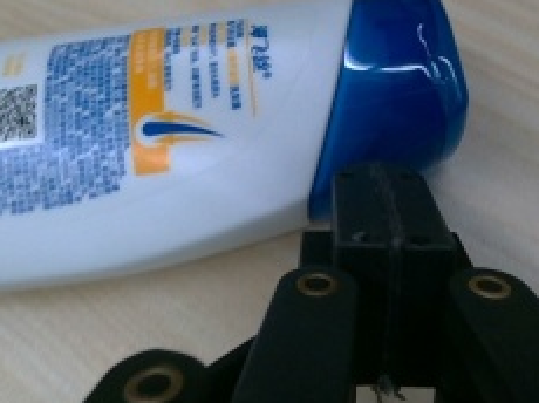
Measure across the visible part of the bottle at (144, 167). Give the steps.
Physical size ≈ 5.5 cm
Edges: (125, 26), (158, 265)
Size in pixels = √((158 − 125)² + (265 − 26)²) = 241 px
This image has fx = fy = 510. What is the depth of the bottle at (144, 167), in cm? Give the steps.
Depth = focal length × physical size / size in pixels = 510 × 5.5 / 241 = 11.6 cm
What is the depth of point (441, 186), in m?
0.133
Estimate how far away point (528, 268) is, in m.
0.123
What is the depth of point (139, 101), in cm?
10.8
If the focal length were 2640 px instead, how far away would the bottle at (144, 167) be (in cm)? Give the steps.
Depth = focal length × physical size / size in pixels = 2640 × 5.5 / 241 = 60.2 cm
